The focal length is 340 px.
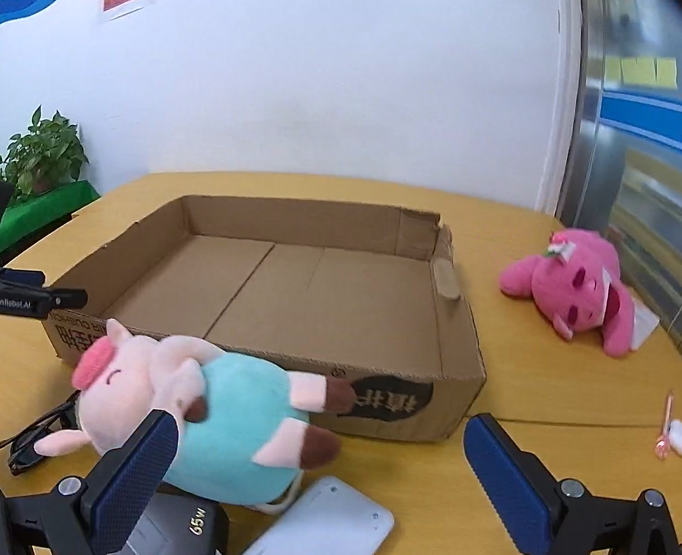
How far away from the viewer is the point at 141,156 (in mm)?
1020

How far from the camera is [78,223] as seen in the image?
646 mm

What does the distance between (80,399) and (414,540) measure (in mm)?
243

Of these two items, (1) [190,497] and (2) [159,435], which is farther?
(1) [190,497]

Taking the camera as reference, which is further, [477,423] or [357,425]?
[357,425]

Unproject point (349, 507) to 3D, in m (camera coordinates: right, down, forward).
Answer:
(0.008, 0.145, 0.184)

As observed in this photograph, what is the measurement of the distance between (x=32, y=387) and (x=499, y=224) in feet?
3.03

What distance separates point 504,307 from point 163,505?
0.46 m

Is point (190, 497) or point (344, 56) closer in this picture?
point (190, 497)

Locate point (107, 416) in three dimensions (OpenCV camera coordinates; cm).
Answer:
(-13.2, 7.6, 15.0)

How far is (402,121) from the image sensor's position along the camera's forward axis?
884 millimetres

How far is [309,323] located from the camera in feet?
1.27

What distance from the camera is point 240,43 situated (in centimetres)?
81.3

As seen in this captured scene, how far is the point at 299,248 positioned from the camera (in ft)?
1.79

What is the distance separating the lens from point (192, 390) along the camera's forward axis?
0.522 ft

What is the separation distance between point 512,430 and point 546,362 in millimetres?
127

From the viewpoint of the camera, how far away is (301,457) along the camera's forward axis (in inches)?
6.00

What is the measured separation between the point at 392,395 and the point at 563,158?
98.7cm

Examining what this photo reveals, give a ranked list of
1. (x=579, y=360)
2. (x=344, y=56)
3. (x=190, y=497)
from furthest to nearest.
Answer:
(x=344, y=56)
(x=579, y=360)
(x=190, y=497)

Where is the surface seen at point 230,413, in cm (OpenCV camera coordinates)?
(-5.6, 6.9, 15.9)

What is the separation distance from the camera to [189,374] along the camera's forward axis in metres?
0.17

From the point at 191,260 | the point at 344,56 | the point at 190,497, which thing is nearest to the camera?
the point at 190,497

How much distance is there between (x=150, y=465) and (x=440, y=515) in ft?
0.71
